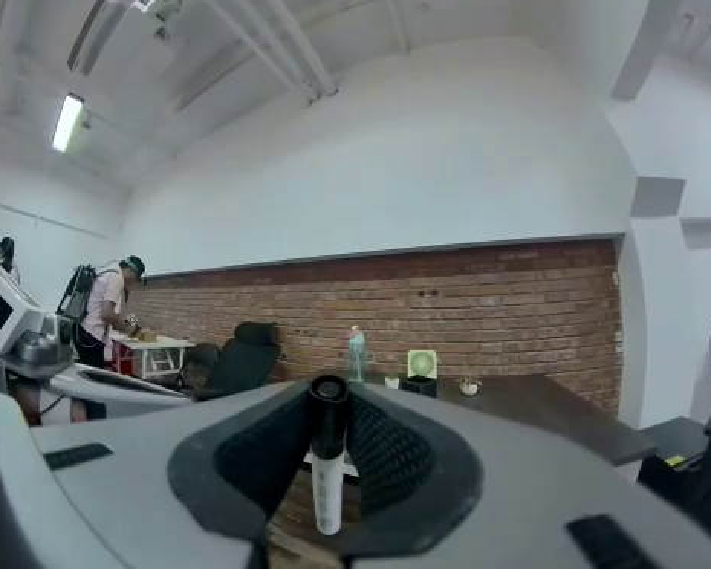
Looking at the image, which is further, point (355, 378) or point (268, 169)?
point (268, 169)

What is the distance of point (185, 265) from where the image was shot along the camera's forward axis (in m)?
1.89

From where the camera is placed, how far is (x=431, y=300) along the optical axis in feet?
4.07

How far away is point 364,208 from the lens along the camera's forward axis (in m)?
1.31

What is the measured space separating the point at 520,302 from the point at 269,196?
1.75m

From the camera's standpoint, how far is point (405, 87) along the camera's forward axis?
4.341 ft

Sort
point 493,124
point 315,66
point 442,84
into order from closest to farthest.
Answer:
point 493,124 → point 442,84 → point 315,66

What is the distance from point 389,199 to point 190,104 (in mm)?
2526

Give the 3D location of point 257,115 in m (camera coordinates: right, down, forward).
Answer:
(-0.955, -1.693, 1.860)

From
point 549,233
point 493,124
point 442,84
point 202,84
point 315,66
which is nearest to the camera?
point 549,233

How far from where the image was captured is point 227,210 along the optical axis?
5.799 ft

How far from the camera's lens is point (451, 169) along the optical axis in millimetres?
1155

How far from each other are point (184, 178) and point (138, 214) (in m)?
1.48

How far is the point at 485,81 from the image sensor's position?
3.701ft

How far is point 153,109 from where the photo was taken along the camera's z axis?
1.70 meters

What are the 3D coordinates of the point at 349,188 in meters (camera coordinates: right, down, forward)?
(-0.032, -0.591, 1.363)

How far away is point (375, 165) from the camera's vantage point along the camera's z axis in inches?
52.00

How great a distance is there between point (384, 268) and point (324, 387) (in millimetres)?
1278

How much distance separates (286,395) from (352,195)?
1391 mm

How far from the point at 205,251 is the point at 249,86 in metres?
1.68

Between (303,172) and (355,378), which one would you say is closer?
(355,378)

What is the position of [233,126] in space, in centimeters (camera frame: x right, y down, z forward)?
(-130.9, -172.7, 199.7)
